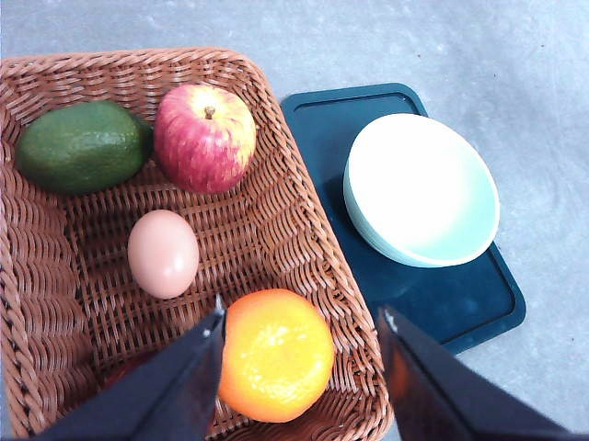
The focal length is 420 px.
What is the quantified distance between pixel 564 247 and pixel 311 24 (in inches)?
14.37

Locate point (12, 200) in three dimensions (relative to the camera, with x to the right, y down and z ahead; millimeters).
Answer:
(-173, -11, 247)

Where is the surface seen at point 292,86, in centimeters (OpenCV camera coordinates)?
(-1.4, -13.3, 41.8)

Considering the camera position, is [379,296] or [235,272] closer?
[235,272]

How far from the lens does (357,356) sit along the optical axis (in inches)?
10.66

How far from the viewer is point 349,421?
0.25 m

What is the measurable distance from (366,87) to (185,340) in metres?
0.39

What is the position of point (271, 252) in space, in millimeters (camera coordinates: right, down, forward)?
(-27, 25, 322)

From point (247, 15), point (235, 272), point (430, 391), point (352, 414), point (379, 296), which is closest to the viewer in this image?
point (430, 391)

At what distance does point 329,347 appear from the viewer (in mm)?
257

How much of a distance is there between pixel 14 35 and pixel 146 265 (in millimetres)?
245

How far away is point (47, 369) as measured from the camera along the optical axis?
0.721 feet

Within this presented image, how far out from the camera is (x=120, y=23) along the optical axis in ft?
1.25

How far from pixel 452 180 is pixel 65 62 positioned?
325 millimetres

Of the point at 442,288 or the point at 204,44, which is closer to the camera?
the point at 442,288

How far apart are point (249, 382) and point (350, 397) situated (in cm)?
6.9

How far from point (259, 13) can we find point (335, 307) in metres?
0.33

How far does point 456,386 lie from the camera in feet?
0.27

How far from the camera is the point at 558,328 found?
0.40 meters

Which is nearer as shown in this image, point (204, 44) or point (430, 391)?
point (430, 391)

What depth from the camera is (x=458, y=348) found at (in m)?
0.35

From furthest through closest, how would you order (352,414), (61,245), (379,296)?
1. (379,296)
2. (61,245)
3. (352,414)

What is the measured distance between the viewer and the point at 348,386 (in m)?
0.27
